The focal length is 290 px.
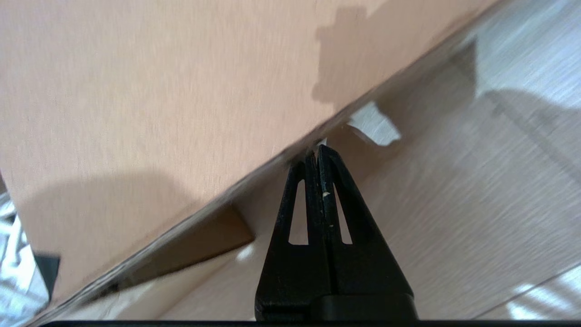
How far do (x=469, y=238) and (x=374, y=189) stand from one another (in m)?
0.049

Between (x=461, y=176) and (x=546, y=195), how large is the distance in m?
0.033

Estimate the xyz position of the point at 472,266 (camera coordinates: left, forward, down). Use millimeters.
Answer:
(-85, 135, 48)

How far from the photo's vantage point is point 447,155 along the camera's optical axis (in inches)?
5.57

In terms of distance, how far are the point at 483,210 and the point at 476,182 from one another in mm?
13

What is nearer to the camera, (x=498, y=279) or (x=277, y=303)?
(x=277, y=303)

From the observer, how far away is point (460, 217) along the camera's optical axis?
0.138 metres

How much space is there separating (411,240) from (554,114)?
0.271 ft

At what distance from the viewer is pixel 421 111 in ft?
0.485

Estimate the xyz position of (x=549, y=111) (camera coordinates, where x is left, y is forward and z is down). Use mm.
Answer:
(-111, 125, -23)

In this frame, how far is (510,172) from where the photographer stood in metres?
0.130

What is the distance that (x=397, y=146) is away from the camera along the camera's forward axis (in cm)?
15.3

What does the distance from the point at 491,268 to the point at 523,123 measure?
2.63 inches

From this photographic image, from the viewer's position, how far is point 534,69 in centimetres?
12.8

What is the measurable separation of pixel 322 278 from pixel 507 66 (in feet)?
0.429

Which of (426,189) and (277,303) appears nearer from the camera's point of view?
(277,303)

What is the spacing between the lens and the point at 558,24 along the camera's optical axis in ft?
0.410

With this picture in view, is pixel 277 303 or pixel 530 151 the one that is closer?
pixel 277 303

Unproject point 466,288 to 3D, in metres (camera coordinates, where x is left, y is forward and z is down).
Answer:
(-0.082, 0.136, 0.058)

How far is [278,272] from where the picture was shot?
3.02 inches

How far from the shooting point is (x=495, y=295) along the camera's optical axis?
0.431 ft
